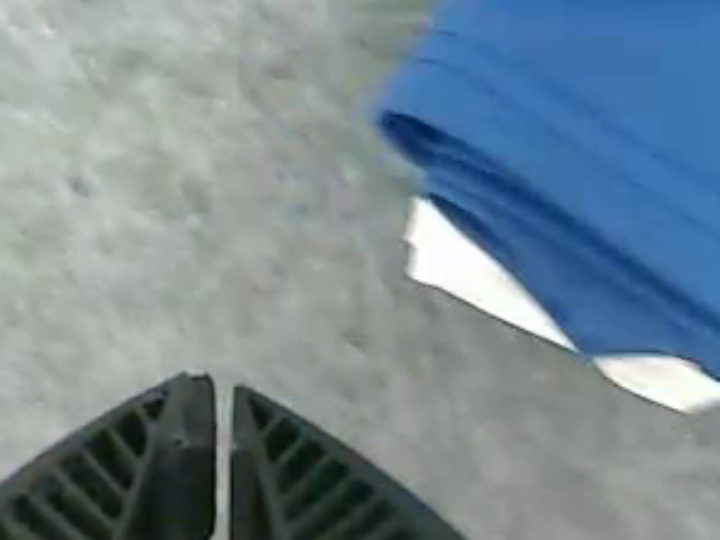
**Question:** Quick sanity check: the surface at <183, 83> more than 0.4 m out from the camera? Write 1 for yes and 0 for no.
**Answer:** 0

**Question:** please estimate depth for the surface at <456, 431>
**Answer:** ~0.267 m

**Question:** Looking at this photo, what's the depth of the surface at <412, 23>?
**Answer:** ~0.263 m

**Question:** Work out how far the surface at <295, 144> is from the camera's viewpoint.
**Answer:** ~0.262 m

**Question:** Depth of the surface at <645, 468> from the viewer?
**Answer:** ~0.271 m

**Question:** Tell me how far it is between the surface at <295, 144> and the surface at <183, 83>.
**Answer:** ~0.031 m

